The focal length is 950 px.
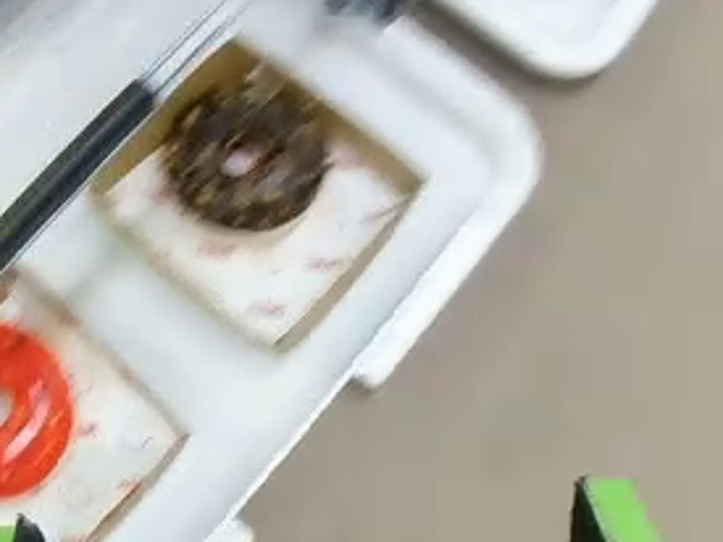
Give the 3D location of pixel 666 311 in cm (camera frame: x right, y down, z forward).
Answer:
(18.7, 2.5, 56.4)

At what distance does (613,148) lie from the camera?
0.587 meters

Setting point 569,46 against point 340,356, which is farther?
point 569,46

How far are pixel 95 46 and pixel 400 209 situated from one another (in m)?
0.225

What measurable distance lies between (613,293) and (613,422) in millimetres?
77

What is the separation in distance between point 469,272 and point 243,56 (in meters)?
0.177

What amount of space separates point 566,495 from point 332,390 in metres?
0.150

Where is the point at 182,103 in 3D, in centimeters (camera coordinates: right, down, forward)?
(-10.0, -9.5, 52.6)

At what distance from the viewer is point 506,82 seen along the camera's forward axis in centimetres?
58.8

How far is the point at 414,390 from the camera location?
1.739 ft

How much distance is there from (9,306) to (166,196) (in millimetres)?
109

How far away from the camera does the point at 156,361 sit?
20.05 inches

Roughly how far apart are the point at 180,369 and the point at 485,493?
18.2 centimetres

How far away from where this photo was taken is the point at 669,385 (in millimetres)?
552

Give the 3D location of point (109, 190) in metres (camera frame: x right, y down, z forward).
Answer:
(-0.143, -0.045, 0.526)

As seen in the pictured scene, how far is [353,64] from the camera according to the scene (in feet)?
1.859

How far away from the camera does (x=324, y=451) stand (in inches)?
20.24

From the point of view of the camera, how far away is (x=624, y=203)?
0.578 meters

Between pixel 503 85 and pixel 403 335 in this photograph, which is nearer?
pixel 403 335

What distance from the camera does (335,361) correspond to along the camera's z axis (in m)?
0.522
